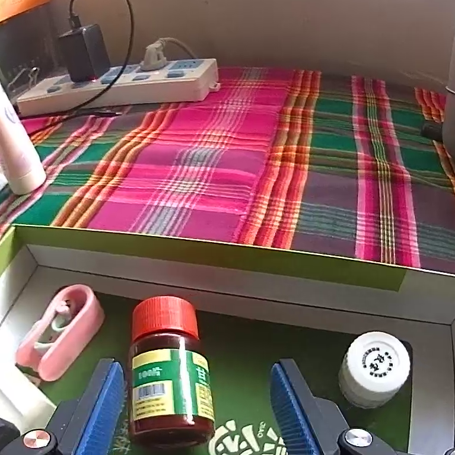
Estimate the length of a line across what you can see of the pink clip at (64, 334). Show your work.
Physical span ≈ 2.5 cm
Endpoints: (41, 317), (84, 348)
Span in pixels = √((84 − 41)² + (348 − 317)²) = 53 px
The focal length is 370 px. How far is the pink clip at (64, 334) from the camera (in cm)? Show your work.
Distance from the camera = focal length × physical span / span in pixels = 370 × 2.5 / 53 = 17.5 cm
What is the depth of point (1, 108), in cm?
21.9
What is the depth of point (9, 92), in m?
0.50
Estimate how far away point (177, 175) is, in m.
0.26
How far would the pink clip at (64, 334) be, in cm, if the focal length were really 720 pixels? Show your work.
Distance from the camera = focal length × physical span / span in pixels = 720 × 2.5 / 53 = 34.0 cm
